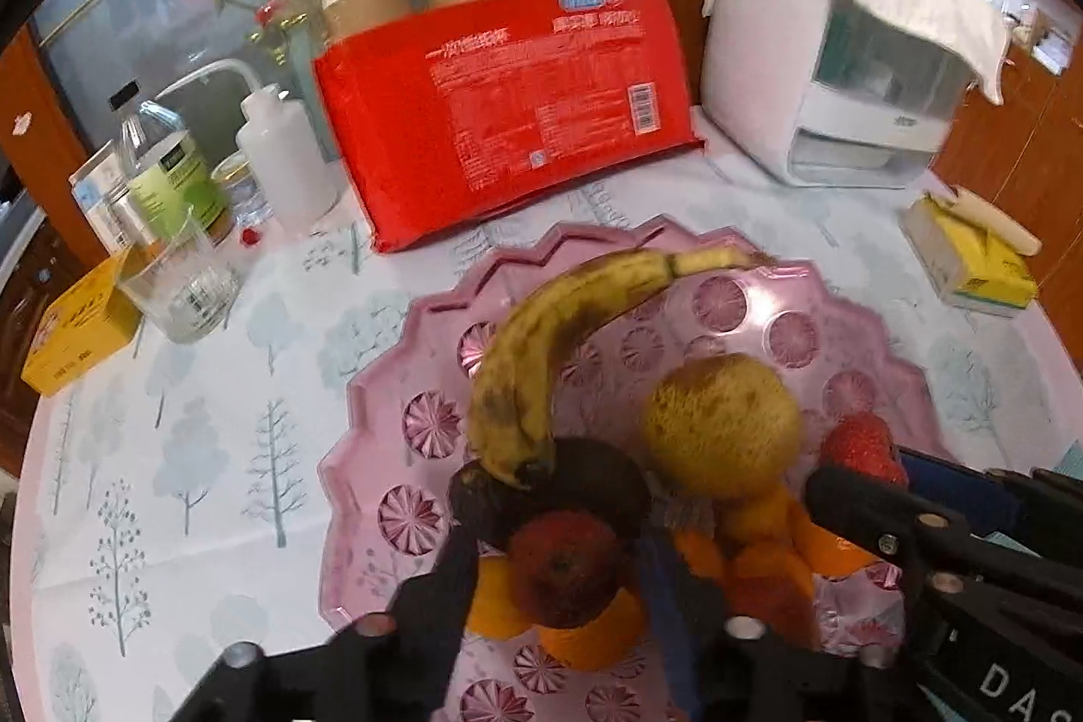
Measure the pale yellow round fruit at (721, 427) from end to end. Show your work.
Real size: about 5.8 cm
Endpoints: (711, 356), (732, 498)
Size in pixels = sqrt((732 - 711)^2 + (498 - 356)^2) = 144 px
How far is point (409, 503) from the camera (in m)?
0.178
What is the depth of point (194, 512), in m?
0.220
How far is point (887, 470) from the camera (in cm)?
11.1
